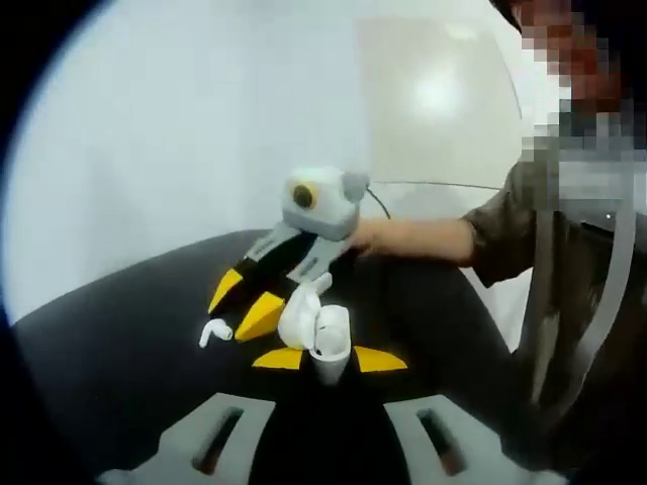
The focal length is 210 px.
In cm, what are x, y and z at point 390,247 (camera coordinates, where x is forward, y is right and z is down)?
(30.1, 8.8, -0.1)

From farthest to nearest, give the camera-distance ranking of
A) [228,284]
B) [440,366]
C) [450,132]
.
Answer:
[450,132] → [228,284] → [440,366]

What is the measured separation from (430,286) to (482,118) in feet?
2.084

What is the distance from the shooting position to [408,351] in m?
0.134

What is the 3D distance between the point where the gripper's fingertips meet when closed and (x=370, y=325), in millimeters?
63

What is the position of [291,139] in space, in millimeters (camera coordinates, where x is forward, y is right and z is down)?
(684, -135, -383)

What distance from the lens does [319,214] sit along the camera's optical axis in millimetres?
200

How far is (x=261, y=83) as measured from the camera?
0.641 meters

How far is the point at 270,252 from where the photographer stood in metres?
0.206

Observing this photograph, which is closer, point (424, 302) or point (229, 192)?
point (424, 302)

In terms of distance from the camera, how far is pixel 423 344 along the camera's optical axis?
0.457ft

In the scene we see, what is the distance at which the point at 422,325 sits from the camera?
16.2 centimetres

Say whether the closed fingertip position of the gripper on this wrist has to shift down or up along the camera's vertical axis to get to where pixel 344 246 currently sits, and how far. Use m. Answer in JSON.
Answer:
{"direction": "up", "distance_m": 0.052}

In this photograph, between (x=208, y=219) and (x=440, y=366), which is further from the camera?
(x=208, y=219)

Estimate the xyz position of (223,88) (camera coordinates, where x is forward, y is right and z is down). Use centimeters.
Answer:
(57.6, -40.7, -61.3)

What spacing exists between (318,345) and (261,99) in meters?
0.888

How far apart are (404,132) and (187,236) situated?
0.762 meters

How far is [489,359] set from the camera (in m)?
0.105

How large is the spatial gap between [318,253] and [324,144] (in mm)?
575

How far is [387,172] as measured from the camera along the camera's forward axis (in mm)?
627

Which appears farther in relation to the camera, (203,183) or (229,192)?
(229,192)

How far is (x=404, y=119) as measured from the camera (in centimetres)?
55.8

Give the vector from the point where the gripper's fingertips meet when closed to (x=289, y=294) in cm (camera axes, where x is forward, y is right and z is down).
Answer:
(4.2, -2.9, -1.3)

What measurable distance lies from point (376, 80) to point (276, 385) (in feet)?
2.591

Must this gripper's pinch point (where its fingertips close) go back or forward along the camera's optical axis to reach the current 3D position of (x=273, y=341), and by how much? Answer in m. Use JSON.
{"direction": "forward", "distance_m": 0.029}

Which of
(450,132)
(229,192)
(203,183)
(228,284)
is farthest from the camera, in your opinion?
(229,192)

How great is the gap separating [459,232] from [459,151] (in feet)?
1.364
